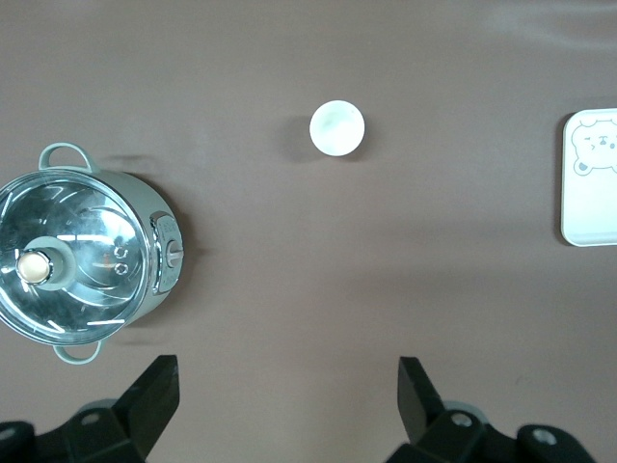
[request] Tell me how far into the scene the tray @ (590, 178) sits, measured from the camera.
(A) 0.611 m
(B) 0.302 m
[reply] A
[request] Kindly provide the distance between the tray @ (590, 178) and the surface at (178, 190).
(A) 1.011 m
(B) 0.683 m
(C) 1.497 m
(D) 0.461 m
[reply] B
[request] distance the surface at (21, 153) and the surface at (284, 334)
(A) 0.336 m
(B) 0.536 m
(C) 0.210 m
(D) 0.855 m
[reply] B
[request] Estimate depth: the surface at (178, 190).
(A) 1.016 m
(B) 0.624 m
(C) 1.655 m
[reply] B
